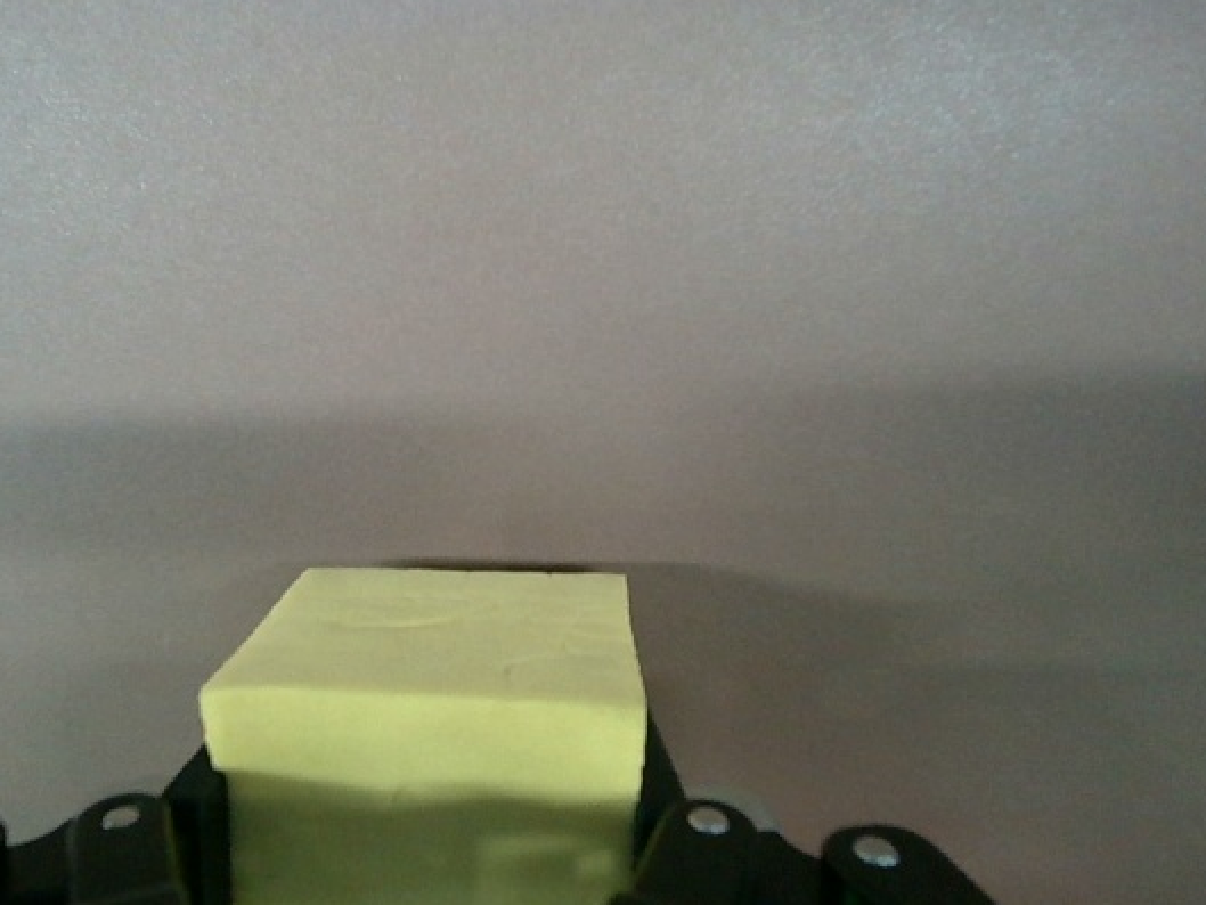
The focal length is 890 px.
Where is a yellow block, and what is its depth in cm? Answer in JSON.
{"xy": [425, 735], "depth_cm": 11.7}
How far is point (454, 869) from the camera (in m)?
0.120
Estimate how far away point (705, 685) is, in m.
0.193
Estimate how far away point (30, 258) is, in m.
0.195
